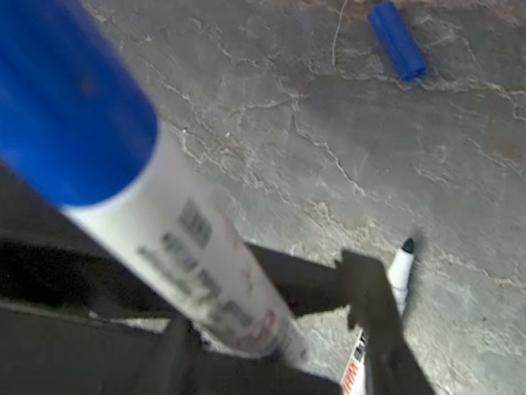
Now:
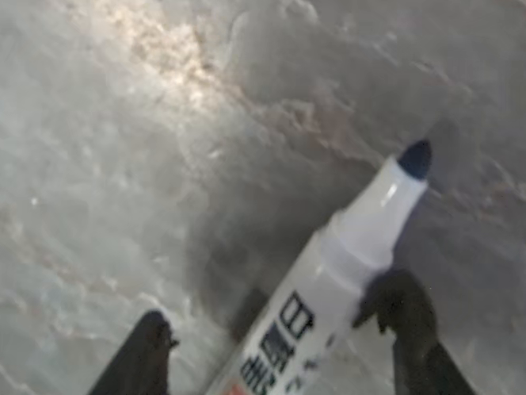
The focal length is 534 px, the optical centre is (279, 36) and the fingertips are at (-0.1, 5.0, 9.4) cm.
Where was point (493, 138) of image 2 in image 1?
[434, 235]
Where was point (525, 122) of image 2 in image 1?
[442, 225]
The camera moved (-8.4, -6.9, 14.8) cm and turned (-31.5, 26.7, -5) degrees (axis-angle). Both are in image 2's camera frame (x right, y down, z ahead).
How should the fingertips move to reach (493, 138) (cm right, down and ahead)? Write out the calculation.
In image 1: (434, 235)
Lens distortion: small
With the camera's turn undone = (434, 235) rotated by (31.5, -26.7, 5) degrees = (169, -73)
Shift in x = 169 - 493 = -324 px
Pixels from centre = 169 - 279 = -110 px
Depth = (focal length * move right - pixels from centre * move ahead) / shift = (534 * (-8.4) - (-110) * 14.8) / (-324) = (-4485.6 - (-1628)) / (-324) = -2857.6 / (-324) = 8.8 cm
Right of the camera = (x - centre x) * depth / focal length = (493 - 279) * 8.8 / 534 = 3.5 cm
Down from the camera = (y - centre y) * depth / focal length = (138 - 36) * 8.8 / 534 = 1.7 cm
Offset = (right, down, depth) - fingertips = (3.5, 1.7, 8.8) - (-0.1, 5.0, 9.4) = (3.6, -3.3, -0.6) cm
Is that point where the fingertips would close? no
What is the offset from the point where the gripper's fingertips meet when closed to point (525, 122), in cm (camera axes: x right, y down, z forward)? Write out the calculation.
In image 1: (442, 225)
Lens distortion: small
With the camera's turn undone = (442, 225) rotated by (31.5, -26.7, 5) degrees = (177, -82)
Shift in x = 177 - 525 = -348 px
Pixels from centre = 177 - 279 = -102 px
Depth = (focal length * move right - pixels from centre * move ahead) / shift = (534 * (-8.4) - (-102) * 14.8) / (-348) = (-4485.6 - (-1509.6)) / (-348) = -2976 / (-348) = 8.6 cm
Right of the camera = (x - centre x) * depth / focal length = (525 - 279) * 8.6 / 534 = 4.0 cm
Down from the camera = (y - centre y) * depth / focal length = (122 - 36) * 8.6 / 534 = 1.4 cm
Offset = (right, down, depth) - fingertips = (4.0, 1.4, 8.6) - (-0.1, 5.0, 9.4) = (4.1, -3.6, -0.8) cm
Is that point where the fingertips would close? no
